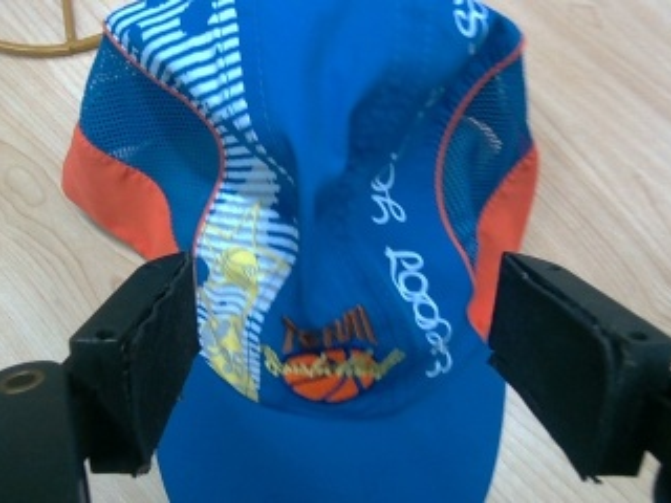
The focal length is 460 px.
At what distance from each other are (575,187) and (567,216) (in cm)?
1.7

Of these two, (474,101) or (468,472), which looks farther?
(468,472)

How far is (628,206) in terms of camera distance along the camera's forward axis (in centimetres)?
23.5

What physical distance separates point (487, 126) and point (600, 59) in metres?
0.15

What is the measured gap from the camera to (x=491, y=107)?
152mm

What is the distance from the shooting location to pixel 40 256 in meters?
0.20

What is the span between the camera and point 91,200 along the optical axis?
7.33 inches

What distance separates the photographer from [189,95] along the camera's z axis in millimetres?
125

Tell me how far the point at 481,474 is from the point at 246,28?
0.19m

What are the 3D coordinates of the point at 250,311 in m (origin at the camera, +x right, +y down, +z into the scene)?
(-0.026, 0.018, 0.139)

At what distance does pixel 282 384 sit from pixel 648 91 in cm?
24.8

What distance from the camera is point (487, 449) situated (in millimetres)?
198

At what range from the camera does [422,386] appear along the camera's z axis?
0.539 feet

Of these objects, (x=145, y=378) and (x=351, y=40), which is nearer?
(x=145, y=378)

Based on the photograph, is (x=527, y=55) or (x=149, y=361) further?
(x=527, y=55)

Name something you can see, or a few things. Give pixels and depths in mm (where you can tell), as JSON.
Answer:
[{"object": "wire stand", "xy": [26, 51]}, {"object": "cap", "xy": [334, 158], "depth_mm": 117}]

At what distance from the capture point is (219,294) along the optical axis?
14.4cm

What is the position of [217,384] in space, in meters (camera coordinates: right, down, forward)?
(-0.050, 0.056, 0.189)
